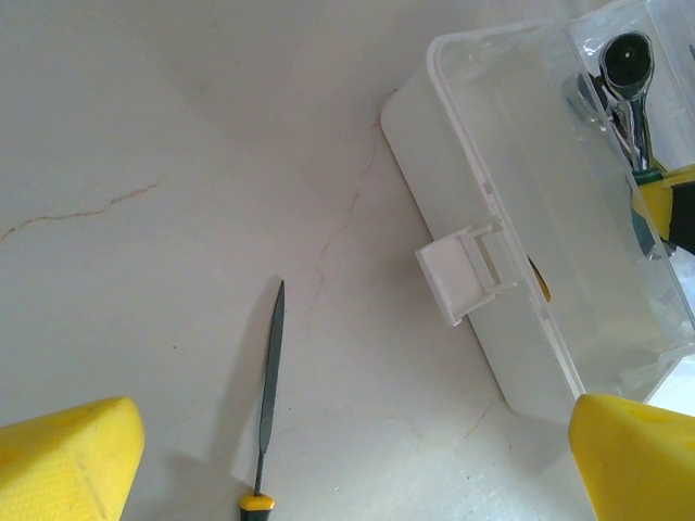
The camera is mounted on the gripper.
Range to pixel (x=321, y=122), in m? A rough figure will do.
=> about 0.28 meters
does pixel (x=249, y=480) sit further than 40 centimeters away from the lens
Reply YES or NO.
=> NO
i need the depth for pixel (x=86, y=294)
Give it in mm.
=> about 203 millimeters
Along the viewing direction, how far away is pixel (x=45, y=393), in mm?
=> about 189 millimeters
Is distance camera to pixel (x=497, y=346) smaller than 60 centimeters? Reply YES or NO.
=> YES
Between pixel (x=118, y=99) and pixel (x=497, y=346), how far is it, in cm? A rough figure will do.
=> about 27 centimeters
